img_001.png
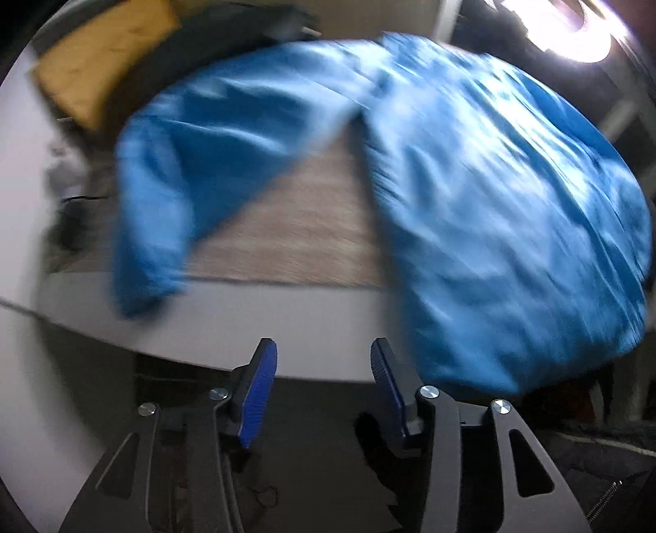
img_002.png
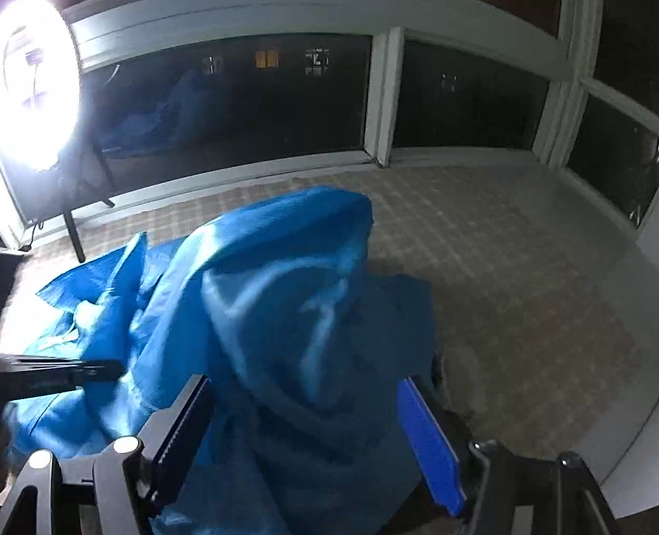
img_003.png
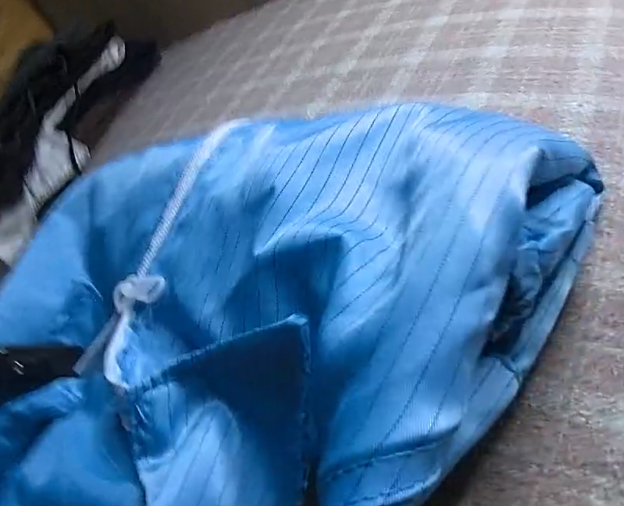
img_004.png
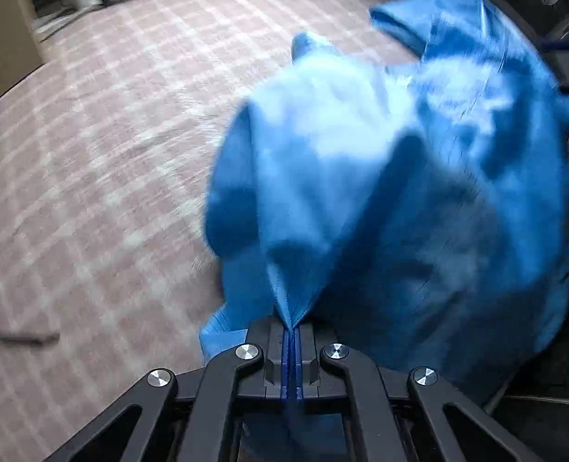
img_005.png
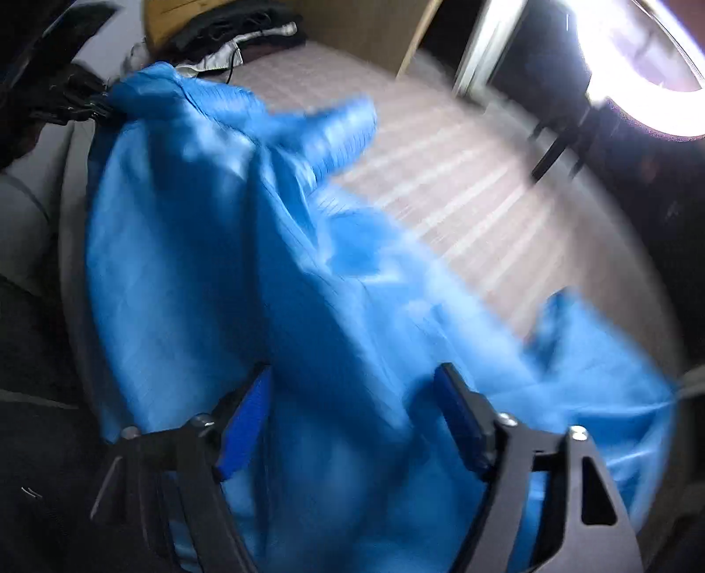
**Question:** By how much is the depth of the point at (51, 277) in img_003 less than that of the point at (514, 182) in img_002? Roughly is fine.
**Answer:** 537 mm

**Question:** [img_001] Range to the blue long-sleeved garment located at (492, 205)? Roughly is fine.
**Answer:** 237 mm

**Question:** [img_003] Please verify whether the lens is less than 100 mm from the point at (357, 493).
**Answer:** yes

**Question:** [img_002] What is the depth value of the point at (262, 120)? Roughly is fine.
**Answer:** 607 mm

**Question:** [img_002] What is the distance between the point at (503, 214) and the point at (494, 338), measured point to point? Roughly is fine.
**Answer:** 349 mm

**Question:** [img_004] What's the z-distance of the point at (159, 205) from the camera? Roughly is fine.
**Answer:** 178 mm

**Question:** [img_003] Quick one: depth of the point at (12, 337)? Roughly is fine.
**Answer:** 193 mm

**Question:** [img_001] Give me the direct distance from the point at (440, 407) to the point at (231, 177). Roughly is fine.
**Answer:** 246 mm

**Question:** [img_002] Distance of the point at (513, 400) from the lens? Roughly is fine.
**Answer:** 315 mm

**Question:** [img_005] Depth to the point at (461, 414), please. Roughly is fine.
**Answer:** 77 mm

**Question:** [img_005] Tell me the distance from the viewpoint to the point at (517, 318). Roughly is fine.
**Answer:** 254 mm

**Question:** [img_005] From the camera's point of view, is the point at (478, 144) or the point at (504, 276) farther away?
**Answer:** the point at (478, 144)

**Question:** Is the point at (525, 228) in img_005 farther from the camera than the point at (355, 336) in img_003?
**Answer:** yes

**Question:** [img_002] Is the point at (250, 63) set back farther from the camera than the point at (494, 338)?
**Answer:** yes

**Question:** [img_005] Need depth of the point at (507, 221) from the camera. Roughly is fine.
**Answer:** 302 mm

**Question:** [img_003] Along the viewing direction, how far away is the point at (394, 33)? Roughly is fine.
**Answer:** 306 mm

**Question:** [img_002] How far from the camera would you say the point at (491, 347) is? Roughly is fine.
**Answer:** 370 mm

